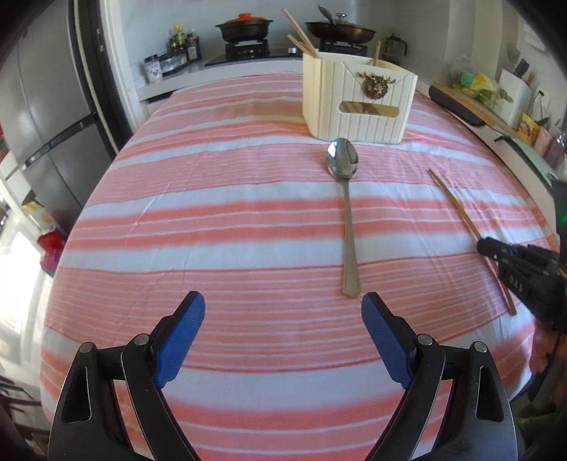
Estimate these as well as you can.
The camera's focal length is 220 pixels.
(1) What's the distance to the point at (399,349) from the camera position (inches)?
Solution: 2.6 inches.
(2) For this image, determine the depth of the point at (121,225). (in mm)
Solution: 211 millimetres.
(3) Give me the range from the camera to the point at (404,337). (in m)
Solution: 0.069 metres.
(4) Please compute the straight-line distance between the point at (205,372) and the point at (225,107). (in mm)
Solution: 455 millimetres.
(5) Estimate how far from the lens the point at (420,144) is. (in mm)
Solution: 305 millimetres.
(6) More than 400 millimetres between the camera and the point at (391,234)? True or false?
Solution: False.
